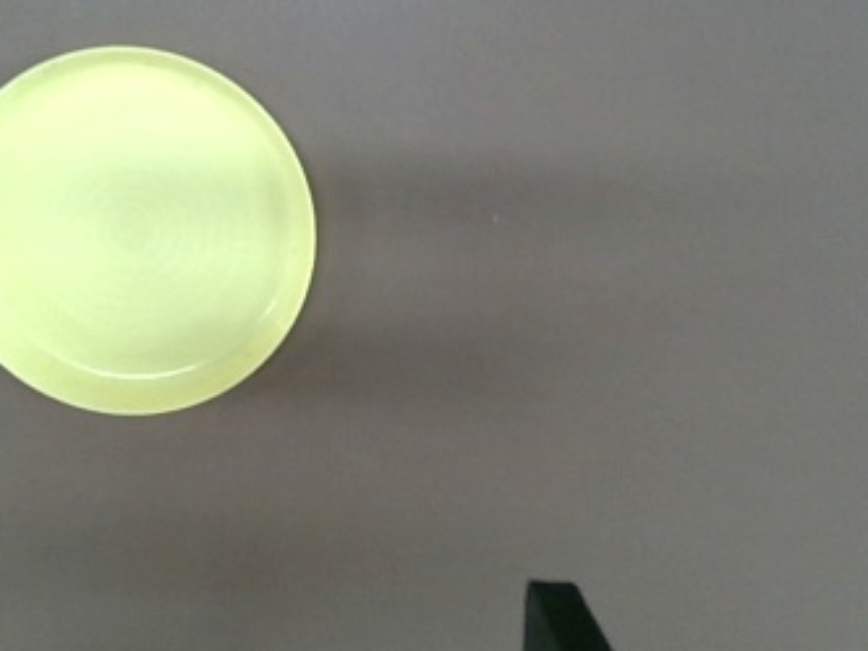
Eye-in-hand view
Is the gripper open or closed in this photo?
It can't be told, since only one dark tip shows at the bottom edge.
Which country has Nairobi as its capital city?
Kenya
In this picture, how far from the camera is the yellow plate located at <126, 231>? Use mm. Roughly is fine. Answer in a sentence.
The z-distance from the camera to the yellow plate located at <126, 231> is 513 millimeters.
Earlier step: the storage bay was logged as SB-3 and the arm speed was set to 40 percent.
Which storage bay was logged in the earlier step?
SB-3
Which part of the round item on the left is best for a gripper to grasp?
its raised rim
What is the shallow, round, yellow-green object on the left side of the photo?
a plate
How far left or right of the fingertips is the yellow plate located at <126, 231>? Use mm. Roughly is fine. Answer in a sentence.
Lining my fingers up with the yellow plate located at <126, 231> takes a sideways move of 75 millimeters left.
